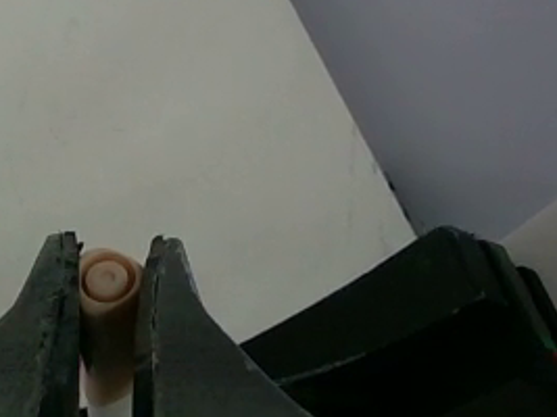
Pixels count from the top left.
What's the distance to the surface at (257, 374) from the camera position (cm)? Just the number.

8.9

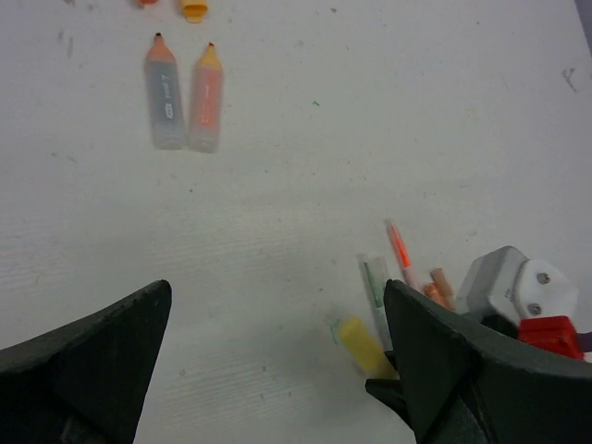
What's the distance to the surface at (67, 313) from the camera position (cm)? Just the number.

25.1

